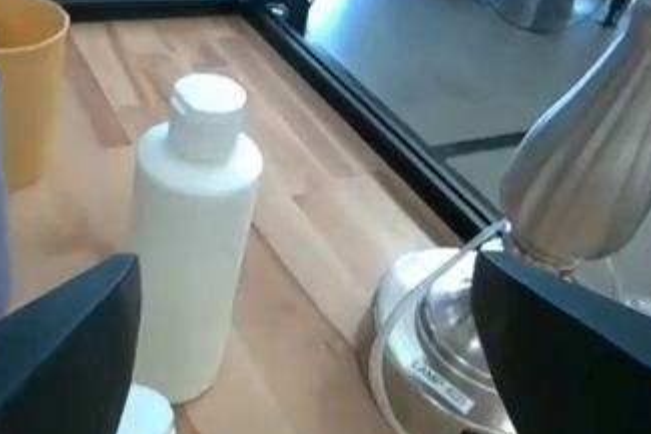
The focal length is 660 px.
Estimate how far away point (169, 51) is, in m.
0.604
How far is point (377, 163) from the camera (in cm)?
51.3
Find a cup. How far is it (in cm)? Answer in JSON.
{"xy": [27, 19], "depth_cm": 41.2}
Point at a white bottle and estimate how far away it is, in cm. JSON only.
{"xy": [199, 163], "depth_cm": 24.0}
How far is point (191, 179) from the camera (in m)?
0.238
